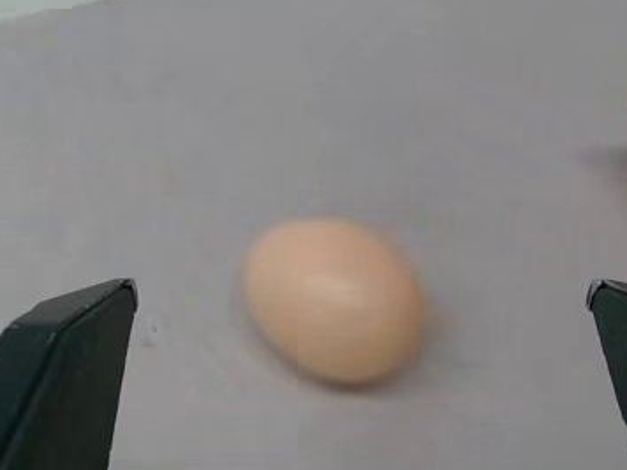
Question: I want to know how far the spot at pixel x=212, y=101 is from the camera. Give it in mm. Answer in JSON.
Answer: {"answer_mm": 250}

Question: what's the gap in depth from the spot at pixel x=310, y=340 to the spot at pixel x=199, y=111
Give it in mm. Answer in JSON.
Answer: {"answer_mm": 80}

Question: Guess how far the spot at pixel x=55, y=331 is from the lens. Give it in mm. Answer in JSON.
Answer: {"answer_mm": 73}

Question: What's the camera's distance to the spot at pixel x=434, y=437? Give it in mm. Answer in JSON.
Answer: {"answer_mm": 172}

